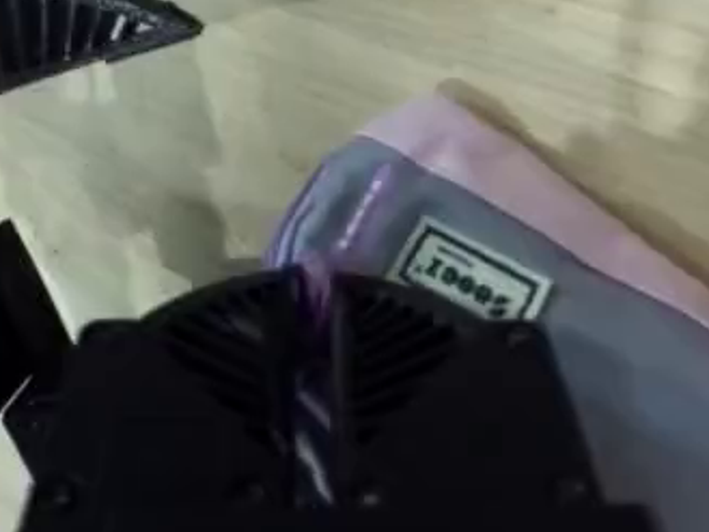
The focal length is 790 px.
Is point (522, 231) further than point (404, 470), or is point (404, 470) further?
point (522, 231)

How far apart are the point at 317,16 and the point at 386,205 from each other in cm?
8.2

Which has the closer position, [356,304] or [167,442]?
[167,442]

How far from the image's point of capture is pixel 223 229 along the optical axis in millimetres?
329

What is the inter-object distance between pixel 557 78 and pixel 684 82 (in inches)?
1.35

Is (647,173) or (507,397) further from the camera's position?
(647,173)

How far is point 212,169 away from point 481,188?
13.4cm

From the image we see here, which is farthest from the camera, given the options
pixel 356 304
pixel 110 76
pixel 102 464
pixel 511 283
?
pixel 110 76

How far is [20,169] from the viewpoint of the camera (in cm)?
39.5

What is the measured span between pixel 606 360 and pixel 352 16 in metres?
0.135

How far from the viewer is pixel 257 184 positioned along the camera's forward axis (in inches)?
12.19

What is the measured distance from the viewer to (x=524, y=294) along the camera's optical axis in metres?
0.220

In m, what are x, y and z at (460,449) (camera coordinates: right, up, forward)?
(0.016, -0.027, 0.122)

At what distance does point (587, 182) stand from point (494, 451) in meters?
0.135

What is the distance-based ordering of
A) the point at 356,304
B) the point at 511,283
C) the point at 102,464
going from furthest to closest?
1. the point at 511,283
2. the point at 356,304
3. the point at 102,464

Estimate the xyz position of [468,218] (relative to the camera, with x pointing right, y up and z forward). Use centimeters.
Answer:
(3.2, 1.4, 22.4)

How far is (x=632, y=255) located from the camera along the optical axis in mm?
223

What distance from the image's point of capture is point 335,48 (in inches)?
10.51

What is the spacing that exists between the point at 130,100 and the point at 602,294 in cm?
21.4

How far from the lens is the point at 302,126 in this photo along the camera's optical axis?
28.7 centimetres

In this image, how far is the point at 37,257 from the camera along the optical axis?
41.5cm

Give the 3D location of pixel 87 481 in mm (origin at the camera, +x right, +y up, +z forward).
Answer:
(-39, -31, 114)

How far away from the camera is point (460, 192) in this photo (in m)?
0.226
